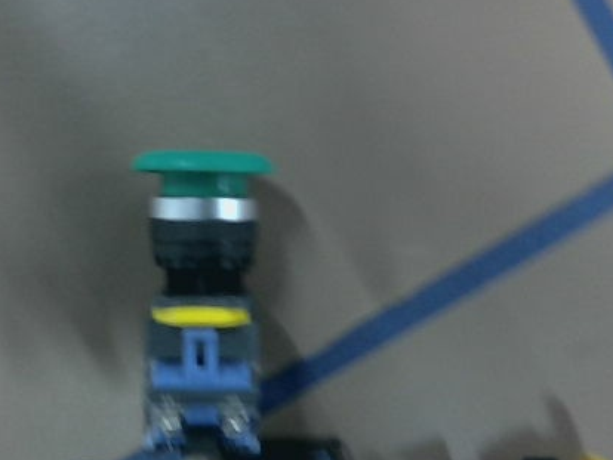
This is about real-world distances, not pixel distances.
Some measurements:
range pixel (x=141, y=364) to pixel (x=150, y=198): 5.1 cm
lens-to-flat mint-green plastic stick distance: can't see any flat mint-green plastic stick
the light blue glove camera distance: light blue glove not found
pixel (x=96, y=329) depth: 20.5 cm
